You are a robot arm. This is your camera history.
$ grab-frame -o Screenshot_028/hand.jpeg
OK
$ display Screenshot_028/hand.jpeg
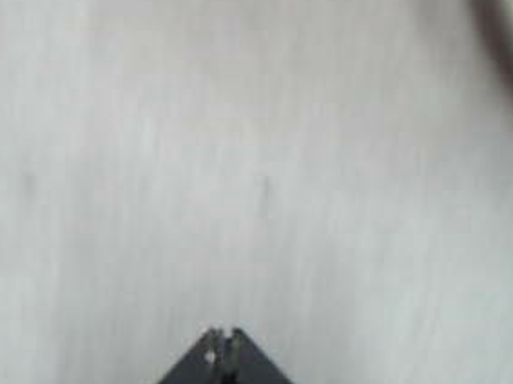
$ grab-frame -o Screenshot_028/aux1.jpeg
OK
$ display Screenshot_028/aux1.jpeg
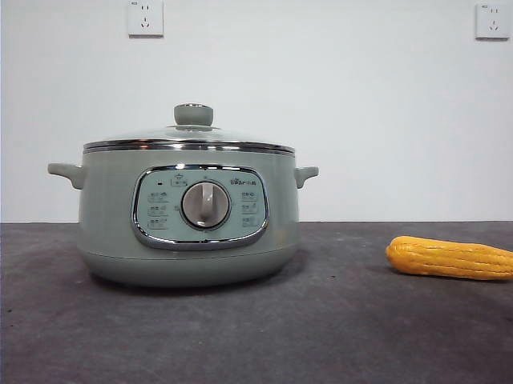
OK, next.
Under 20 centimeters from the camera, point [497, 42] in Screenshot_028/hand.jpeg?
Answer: no
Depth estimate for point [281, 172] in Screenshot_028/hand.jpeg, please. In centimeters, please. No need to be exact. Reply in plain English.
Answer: 26 centimeters.
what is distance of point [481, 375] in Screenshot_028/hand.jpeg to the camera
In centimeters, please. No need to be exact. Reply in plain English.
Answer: Maybe 22 centimeters.
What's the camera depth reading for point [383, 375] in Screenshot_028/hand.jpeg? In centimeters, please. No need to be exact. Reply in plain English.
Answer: That's 22 centimeters.
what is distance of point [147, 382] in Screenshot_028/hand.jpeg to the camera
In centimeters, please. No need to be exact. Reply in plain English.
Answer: The camera is 21 centimeters from point [147, 382] in Screenshot_028/hand.jpeg.
